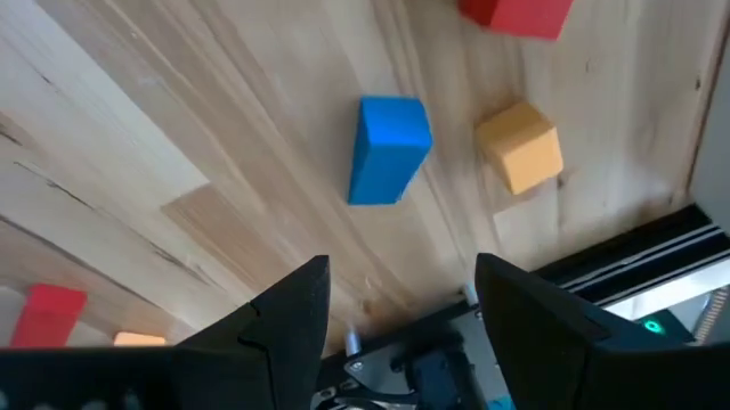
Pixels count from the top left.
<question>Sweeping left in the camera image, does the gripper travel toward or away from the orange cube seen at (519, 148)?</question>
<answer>away from</answer>
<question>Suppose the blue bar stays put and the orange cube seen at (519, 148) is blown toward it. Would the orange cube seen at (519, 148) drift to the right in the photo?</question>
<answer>no</answer>
